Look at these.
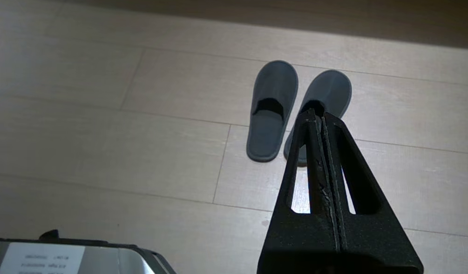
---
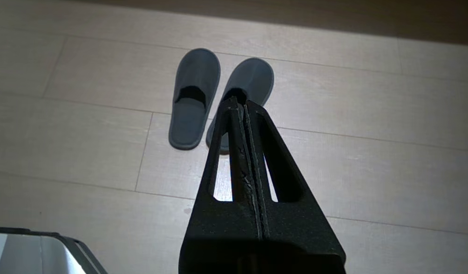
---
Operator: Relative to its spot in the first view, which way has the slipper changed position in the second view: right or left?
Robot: left
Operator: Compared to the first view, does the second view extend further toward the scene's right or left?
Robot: right
